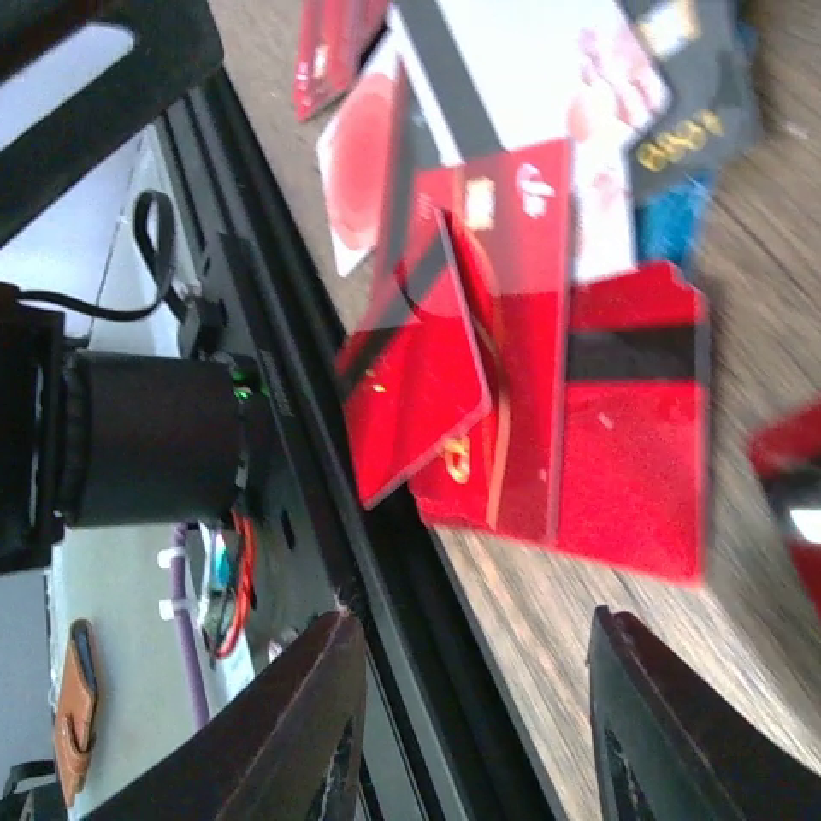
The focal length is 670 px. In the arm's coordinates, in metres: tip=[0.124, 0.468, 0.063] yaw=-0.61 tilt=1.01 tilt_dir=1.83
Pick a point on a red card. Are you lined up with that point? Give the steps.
Red card: at (496, 474)
Spot straight below the gripper: (666, 618)
Gap right in the picture ≈ -0.042 m
Gap up in the picture ≈ 0.028 m
Picture right, in the arm's axes = (cos(yaw), sin(yaw)) = (cos(-0.61), sin(-0.61)) = (0.820, -0.573)
Picture up, in the arm's axes = (-sin(yaw), cos(yaw)) = (0.573, 0.820)
Move = gap right × picture right + gap up × picture up = -0.042 × (0.820, -0.573) + 0.028 × (0.573, 0.820) = (-0.018, 0.047) m
New position = tip + move = (0.124, 0.468) + (-0.018, 0.047) = (0.106, 0.515) m
Length of the move = √((-0.018)² + 0.047²) = 0.050 m
Lined up (within 0.02 m)? 0.050 ≥ 0.02, so no
